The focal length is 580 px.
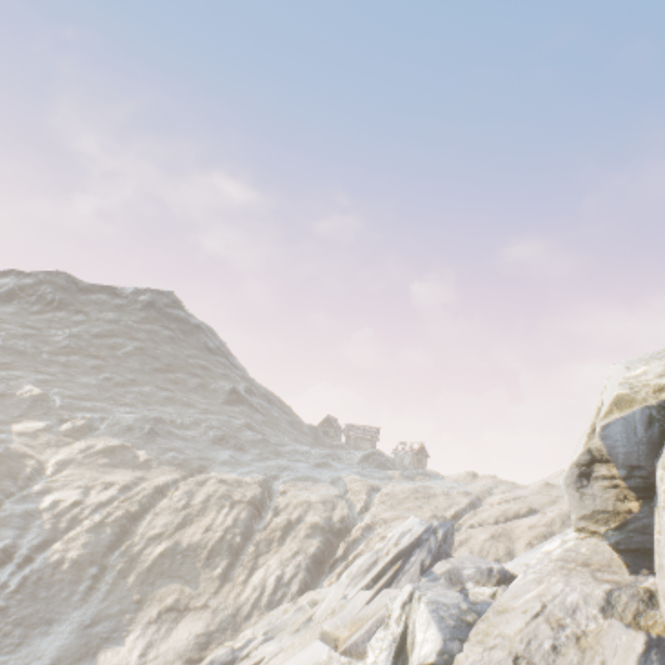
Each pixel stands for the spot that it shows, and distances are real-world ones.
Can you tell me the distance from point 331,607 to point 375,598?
12.3 feet

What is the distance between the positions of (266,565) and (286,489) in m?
15.0

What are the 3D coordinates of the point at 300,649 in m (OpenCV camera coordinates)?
(-1.53, 16.15, 30.42)

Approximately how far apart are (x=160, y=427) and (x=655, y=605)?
62.7 meters

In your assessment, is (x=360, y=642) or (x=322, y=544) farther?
(x=322, y=544)

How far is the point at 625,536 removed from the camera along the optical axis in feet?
74.5

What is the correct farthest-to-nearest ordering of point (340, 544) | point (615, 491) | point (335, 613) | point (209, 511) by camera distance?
point (209, 511), point (340, 544), point (335, 613), point (615, 491)

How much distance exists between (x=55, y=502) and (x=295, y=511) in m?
19.8

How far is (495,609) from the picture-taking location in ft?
83.3

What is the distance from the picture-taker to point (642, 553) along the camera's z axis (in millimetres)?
22398

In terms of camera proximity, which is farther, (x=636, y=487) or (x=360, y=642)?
(x=360, y=642)

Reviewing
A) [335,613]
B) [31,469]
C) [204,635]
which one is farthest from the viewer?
[31,469]

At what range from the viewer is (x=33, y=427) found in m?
65.8

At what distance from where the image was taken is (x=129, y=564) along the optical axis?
142 ft

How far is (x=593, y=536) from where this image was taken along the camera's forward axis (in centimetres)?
2599

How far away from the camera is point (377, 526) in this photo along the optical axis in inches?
1980

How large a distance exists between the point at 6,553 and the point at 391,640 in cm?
2955

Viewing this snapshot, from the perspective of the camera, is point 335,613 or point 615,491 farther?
point 335,613

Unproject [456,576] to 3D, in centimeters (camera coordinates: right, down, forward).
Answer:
(636, 1233, 2962)

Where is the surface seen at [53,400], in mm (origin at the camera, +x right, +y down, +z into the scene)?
(-34860, 8524, 75217)

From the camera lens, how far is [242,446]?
257ft

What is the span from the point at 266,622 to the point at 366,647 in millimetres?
11749

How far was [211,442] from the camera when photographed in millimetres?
76490
